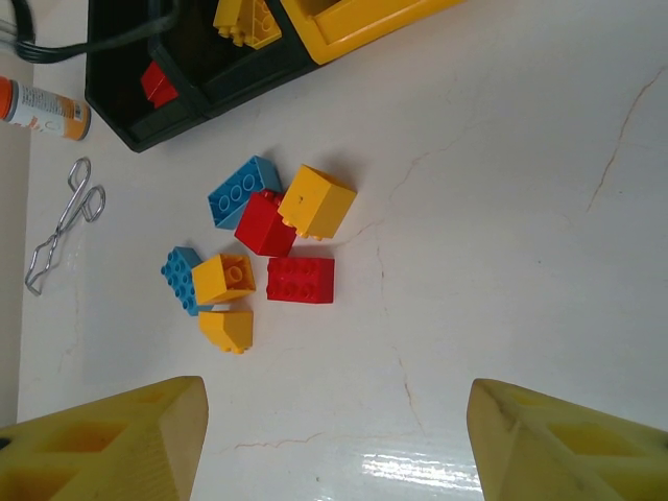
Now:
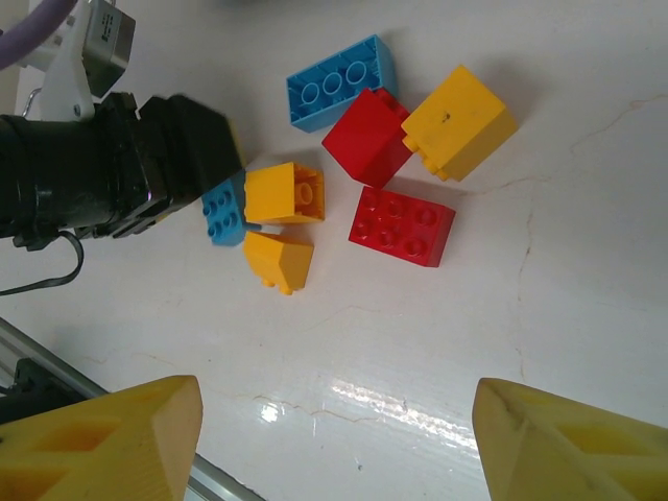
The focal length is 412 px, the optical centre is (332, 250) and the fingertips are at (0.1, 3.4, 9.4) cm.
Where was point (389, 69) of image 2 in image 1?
[272, 174]
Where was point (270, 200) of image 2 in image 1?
[209, 285]
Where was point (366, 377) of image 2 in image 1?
[307, 402]
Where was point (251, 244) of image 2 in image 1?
[203, 321]
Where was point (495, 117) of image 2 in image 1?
[327, 192]
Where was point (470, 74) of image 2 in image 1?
[308, 168]
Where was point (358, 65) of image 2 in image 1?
[249, 177]
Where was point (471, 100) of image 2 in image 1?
[311, 185]
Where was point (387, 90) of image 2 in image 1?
[270, 189]
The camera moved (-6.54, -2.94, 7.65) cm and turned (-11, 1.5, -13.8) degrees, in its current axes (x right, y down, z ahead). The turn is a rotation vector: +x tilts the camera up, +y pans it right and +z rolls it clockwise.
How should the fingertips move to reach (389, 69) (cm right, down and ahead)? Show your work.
Match in image 1: (272, 174)
Lens distortion: small
Without the rotation = (272, 174) rotated by (11, -1.5, 13.8) degrees = (288, 74)
Parallax in x = 288 − 389 = -101 px
Pixels from centre = 288 − 332 = -44 px
Depth = (focal length × move right − pixels from centre × move ahead) / parallax = (412 × (-6.54) − (-44) × 7.65) / (-101) = (-2694.48 − (-336.6)) / (-101) = -2357.88 / (-101) = 23.3 cm
Right of the camera = (x − centre x) × depth / focal length = (389 − 332) × 23.3 / 412 = 3.2 cm
Down from the camera = (y − centre y) × depth / focal length = (69 − 250) × 23.3 / 412 = -10.2 cm
Offset = (right, down, depth) − fingertips = (3.2, -10.2, 23.3) − (0.1, 3.4, 9.4) = (3.1, -13.6, 13.9) cm
Would the fingertips close on that exact spot? no
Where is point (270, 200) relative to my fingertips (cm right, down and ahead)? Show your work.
Match in image 1: (209, 285)
Lens distortion: small
Without the rotation = (209, 285) rotated by (11, -1.5, 13.8) degrees = (201, 174)
Parallax in x = 201 − 270 = -69 px
Pixels from centre = 201 − 332 = -131 px
Depth = (focal length × move right − pixels from centre × move ahead) / parallax = (412 × (-6.54) − (-131) × 7.65) / (-69) = (-2694.48 − (-1002.15)) / (-69) = -1692.33 / (-69) = 24.5 cm
Right of the camera = (x − centre x) × depth / focal length = (270 − 332) × 24.5 / 412 = -3.7 cm
Down from the camera = (y − centre y) × depth / focal length = (200 − 250) × 24.5 / 412 = -3.0 cm
Offset = (right, down, depth) − fingertips = (-3.7, -3.0, 24.5) − (0.1, 3.4, 9.4) = (-3.8, -6.4, 15.1) cm
Would the fingertips close on that exact spot? no
